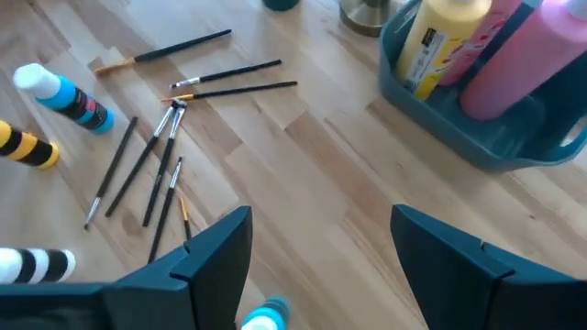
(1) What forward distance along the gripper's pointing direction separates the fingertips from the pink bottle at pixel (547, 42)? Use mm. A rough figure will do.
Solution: 149 millimeters
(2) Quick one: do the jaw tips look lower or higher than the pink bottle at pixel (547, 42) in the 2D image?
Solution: Lower
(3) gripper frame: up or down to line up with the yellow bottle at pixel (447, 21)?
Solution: Up
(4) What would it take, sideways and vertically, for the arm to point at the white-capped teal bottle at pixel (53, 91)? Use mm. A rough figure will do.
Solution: Left 248 millimeters and up 23 millimeters
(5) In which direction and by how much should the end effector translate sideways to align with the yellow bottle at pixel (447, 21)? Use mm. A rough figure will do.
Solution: Right 104 millimeters
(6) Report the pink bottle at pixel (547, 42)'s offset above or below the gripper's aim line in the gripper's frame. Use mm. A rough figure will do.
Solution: Up 64 millimeters
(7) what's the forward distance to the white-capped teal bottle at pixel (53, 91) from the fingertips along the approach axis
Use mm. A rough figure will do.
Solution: 193 millimeters
